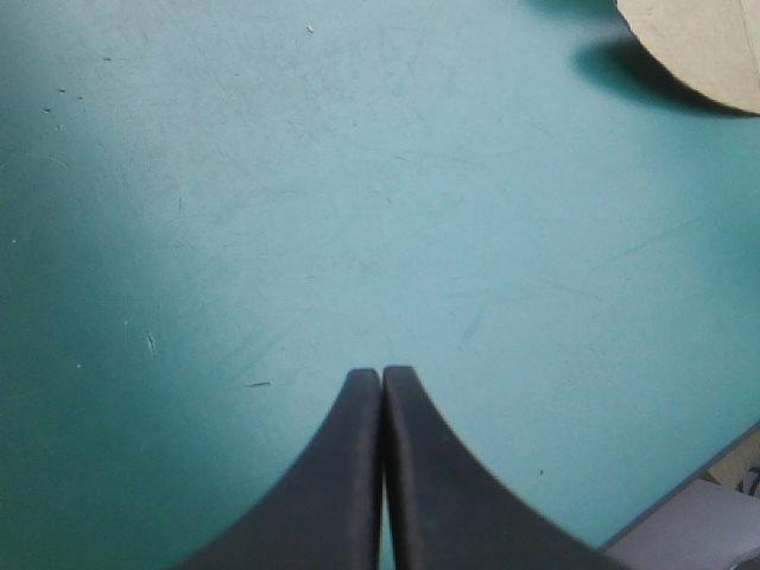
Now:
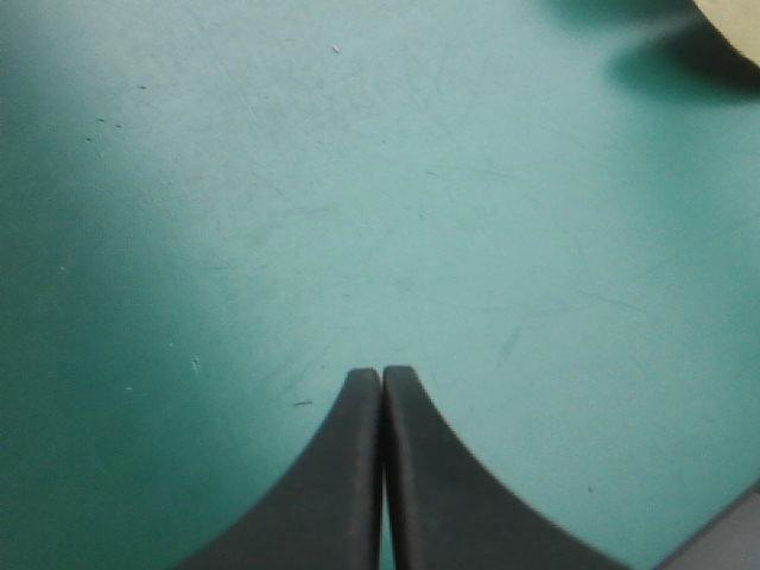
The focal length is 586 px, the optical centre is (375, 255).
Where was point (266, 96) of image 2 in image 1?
[235, 73]
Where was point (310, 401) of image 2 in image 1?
[268, 382]
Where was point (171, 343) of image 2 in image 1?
[127, 320]
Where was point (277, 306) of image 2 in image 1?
[238, 286]
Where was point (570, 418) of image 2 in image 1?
[527, 404]
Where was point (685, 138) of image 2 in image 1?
[651, 133]
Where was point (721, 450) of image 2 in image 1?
[673, 439]
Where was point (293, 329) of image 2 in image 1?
[254, 310]
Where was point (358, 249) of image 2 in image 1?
[323, 232]
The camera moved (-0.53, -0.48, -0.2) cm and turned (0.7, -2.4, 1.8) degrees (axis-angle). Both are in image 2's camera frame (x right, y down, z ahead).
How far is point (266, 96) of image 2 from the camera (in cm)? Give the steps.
Same point in image 1: (235, 73)
Lens distortion: small
Corrected for the turn = (235, 73) rotated by (-0.7, 2.4, -1.8) degrees = (256, 86)
Shift in x = 256 - 266 = -10 px
Pixels from centre = 256 - 375 = -119 px
Depth = (focal length * move right - pixels from centre * move ahead) / shift = (586 * (-0.53) - (-119) * (-0.2)) / (-10) = (-310.58 - 23.8) / (-10) = -334.38 / (-10) = 33.4 cm
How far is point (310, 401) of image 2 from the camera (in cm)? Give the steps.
Same point in image 1: (268, 382)
Lens distortion: small
Corrected for the turn = (268, 382) rotated by (-0.7, 2.4, -1.8) degrees = (297, 392)
Shift in x = 297 - 310 = -13 px
Pixels from centre = 297 - 375 = -78 px
Depth = (focal length * move right - pixels from centre * move ahead) / shift = (586 * (-0.53) - (-78) * (-0.2)) / (-13) = (-310.58 - 15.6) / (-13) = -326.18 / (-13) = 25.1 cm
